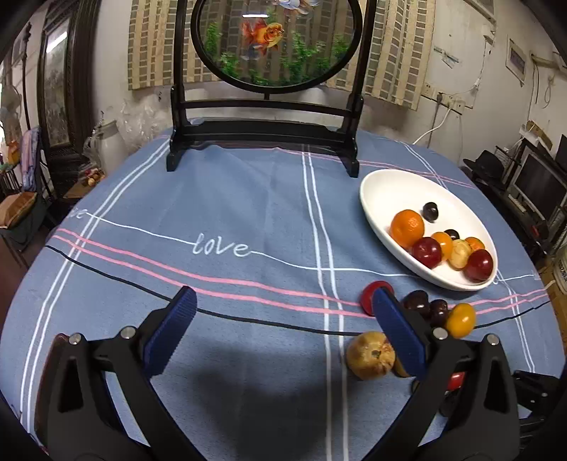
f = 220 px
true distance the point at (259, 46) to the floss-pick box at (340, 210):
Floss-pick box not visible.
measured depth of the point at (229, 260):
8 inches.
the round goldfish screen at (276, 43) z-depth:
11 inches.
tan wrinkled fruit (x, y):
(369, 355)
